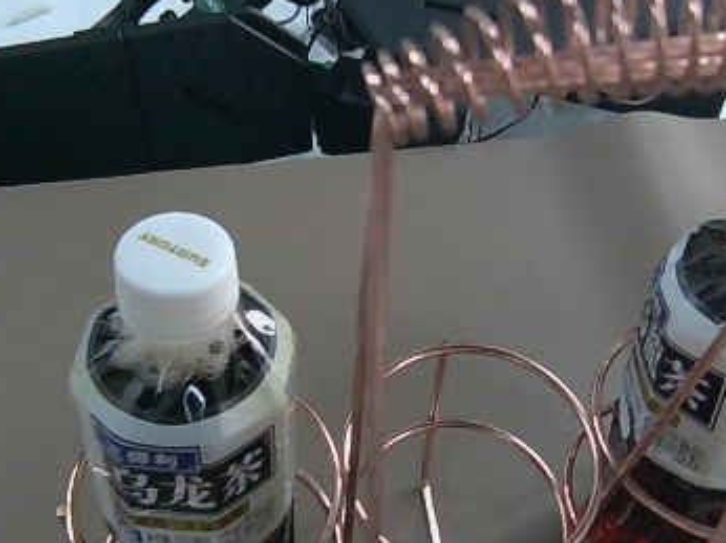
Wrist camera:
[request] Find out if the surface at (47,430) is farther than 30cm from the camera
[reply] Yes
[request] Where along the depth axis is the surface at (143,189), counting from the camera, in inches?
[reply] Estimated at 21.4in.
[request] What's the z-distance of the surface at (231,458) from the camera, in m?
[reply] Around 0.266m.
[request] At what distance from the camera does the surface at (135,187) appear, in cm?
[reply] About 54.4cm from the camera.
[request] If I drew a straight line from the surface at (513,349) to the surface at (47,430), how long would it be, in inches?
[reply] It comes to 8.9in.
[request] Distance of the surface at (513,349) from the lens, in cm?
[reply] Close to 48.5cm.
